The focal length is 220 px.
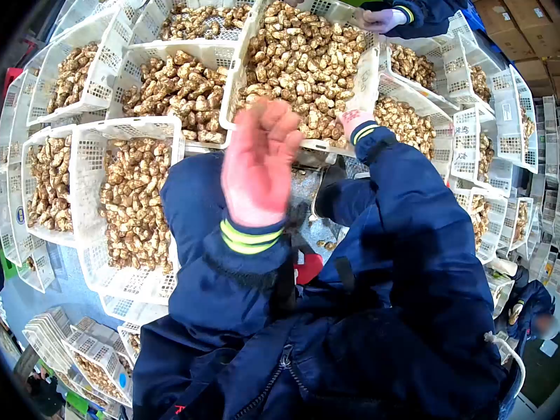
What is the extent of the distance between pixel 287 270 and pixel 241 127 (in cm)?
29.3

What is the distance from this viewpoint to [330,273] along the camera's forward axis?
1.472 ft

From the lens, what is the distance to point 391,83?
2.102 feet

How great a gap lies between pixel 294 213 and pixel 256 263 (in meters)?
0.623

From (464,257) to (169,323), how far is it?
0.399 metres

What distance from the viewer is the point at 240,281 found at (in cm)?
22.7

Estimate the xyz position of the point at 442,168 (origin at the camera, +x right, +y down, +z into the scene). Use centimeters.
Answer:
(71.0, -18.4, 73.4)

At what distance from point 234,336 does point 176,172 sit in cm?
25.3

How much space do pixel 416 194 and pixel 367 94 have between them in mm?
349

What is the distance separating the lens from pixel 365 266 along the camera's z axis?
0.413 m

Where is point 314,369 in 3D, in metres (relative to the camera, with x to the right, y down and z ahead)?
(0.027, 0.137, 0.145)

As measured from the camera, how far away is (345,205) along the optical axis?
574mm

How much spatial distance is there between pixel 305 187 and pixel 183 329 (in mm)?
667

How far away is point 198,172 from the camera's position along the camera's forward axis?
30.4 cm

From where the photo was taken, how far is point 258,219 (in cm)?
21.8

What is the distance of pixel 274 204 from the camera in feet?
0.760

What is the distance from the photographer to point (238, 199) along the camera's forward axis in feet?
0.683

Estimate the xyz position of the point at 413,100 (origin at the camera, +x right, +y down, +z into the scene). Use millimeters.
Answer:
(529, -446, 658)
